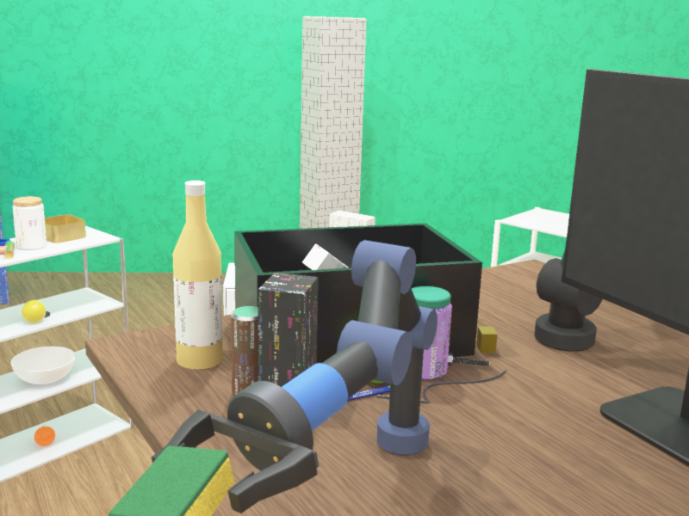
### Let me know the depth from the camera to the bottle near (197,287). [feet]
4.1 feet

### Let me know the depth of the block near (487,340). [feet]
4.5 feet

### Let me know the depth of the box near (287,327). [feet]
3.6 feet

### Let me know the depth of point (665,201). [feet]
3.7 feet

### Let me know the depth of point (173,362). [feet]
4.3 feet

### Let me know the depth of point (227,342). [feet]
4.5 feet

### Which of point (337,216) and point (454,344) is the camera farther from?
point (337,216)

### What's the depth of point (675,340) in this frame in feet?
4.8 feet

